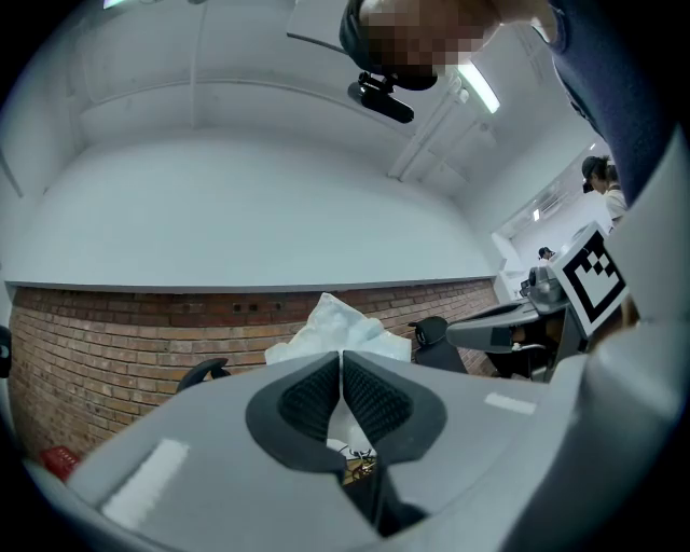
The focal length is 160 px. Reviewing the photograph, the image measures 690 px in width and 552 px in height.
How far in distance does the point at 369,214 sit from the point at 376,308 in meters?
0.71

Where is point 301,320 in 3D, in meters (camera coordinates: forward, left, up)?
(0.767, 0.202, -0.226)

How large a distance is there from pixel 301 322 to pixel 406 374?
75.5 cm

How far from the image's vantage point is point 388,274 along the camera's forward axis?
977 mm

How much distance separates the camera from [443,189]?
2.56 metres

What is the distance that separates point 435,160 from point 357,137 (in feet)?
4.29

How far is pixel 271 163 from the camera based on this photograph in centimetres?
102.2

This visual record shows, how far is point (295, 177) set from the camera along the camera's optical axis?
105.2cm

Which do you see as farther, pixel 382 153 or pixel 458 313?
pixel 382 153

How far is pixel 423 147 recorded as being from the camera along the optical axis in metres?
1.64

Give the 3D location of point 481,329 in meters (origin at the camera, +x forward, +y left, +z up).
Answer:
(0.129, -0.138, -0.055)

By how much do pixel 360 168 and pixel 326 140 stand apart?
559mm

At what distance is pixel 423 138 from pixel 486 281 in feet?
7.34

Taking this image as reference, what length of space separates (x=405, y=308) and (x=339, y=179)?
3.800ft

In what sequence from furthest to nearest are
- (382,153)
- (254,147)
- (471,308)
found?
(382,153)
(471,308)
(254,147)

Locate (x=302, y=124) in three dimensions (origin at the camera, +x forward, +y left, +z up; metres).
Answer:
(1.330, 0.423, 1.584)

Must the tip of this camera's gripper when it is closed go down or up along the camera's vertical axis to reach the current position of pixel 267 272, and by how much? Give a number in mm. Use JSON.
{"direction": "up", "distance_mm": 64}

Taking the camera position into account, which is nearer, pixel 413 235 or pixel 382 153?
pixel 413 235

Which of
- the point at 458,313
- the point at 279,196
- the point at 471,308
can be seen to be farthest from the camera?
the point at 471,308

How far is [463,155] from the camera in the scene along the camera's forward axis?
2.08m

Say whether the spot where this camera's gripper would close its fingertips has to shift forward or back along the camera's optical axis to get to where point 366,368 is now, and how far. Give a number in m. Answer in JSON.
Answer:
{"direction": "back", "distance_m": 0.028}

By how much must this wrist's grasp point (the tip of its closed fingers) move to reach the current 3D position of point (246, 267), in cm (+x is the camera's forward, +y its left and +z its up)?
(53.0, 42.1, 8.2)

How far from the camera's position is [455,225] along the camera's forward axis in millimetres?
2039

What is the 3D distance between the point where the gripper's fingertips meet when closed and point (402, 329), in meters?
1.00

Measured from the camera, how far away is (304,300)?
32.24 inches

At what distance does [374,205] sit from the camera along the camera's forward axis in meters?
1.29
